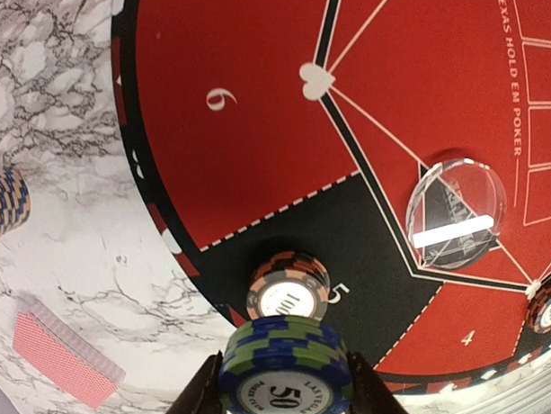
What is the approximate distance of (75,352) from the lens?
169 mm

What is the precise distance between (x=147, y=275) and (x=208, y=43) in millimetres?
127

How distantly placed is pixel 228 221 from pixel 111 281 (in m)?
0.09

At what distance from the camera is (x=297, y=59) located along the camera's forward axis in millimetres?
123

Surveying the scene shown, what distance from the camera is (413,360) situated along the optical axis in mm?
177

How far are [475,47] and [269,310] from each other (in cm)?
17.0

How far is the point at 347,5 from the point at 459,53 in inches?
2.38

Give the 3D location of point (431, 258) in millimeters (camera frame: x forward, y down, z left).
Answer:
(148, 28, -84)

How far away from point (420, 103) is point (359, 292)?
104 mm

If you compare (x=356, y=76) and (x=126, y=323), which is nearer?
(x=356, y=76)

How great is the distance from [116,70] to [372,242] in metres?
0.15

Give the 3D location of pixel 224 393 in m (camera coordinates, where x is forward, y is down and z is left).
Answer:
(0.077, 0.055, 0.015)

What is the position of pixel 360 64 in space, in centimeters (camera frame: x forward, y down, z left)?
(12.3, -6.4, -3.8)

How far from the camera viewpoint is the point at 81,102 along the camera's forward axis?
131 mm

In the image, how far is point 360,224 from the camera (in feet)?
0.48

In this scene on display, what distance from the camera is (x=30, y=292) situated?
171 millimetres

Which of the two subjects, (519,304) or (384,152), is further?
(519,304)

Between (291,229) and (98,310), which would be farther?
(98,310)

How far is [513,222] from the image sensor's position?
14.5 cm

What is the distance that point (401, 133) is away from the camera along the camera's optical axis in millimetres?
132

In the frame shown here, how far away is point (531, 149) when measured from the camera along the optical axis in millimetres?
131
